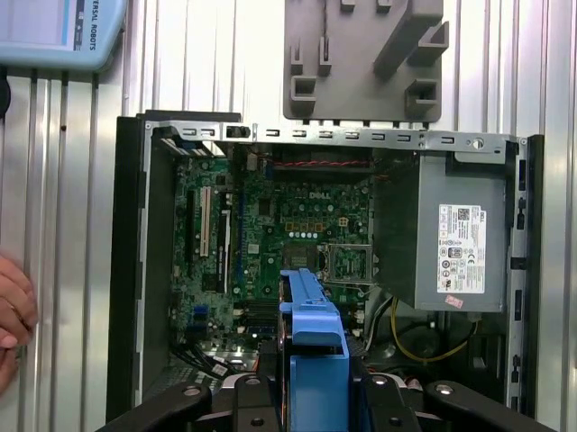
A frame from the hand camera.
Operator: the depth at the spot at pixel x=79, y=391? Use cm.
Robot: About 46.2 cm from the camera.
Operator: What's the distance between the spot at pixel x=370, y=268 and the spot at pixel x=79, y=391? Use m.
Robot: 0.408 m
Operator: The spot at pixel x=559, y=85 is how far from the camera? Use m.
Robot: Roughly 0.480 m from the viewpoint.
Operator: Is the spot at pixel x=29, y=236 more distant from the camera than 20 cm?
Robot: Yep
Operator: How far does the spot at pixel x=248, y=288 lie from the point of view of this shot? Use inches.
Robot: Approximately 17.7 in.
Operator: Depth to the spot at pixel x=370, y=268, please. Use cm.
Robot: About 43.5 cm from the camera.
